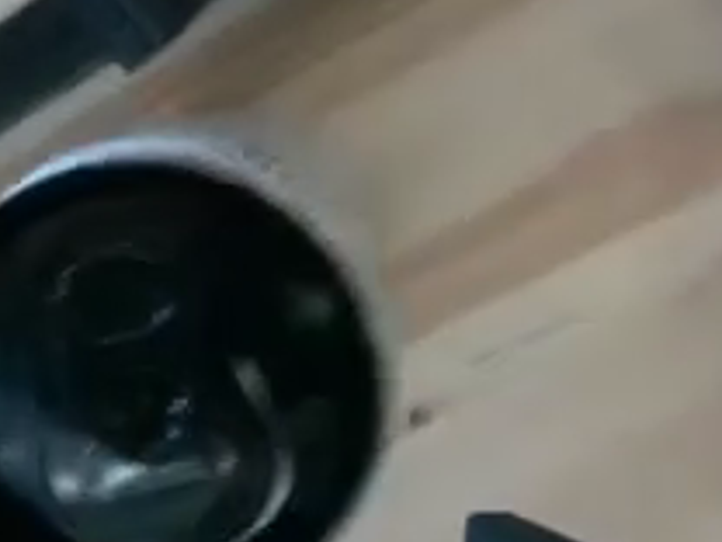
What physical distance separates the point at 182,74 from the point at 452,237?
0.07 meters

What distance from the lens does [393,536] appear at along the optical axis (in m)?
0.28

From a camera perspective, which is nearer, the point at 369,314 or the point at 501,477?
the point at 369,314

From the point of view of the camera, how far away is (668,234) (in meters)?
0.28

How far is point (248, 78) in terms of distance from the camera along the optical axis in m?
0.27

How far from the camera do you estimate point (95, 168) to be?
12.3 centimetres

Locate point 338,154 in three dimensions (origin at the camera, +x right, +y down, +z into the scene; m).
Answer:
(-0.007, -0.027, 0.274)

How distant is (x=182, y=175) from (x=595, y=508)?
0.627ft

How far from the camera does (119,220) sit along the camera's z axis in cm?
12.1

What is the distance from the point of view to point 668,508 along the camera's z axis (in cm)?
28.5

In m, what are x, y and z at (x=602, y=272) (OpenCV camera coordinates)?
(0.052, 0.001, 0.277)

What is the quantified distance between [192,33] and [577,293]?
10.8 centimetres

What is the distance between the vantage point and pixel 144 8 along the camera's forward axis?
0.789 ft

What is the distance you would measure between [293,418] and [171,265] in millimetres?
21

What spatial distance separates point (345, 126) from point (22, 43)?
7.7cm

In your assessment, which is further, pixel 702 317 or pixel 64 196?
pixel 702 317

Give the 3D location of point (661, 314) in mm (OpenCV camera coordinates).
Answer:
(66, 11, 279)

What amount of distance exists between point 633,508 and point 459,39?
0.12 metres

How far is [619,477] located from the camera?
283mm

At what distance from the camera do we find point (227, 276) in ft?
0.39

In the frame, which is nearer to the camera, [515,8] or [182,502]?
[182,502]
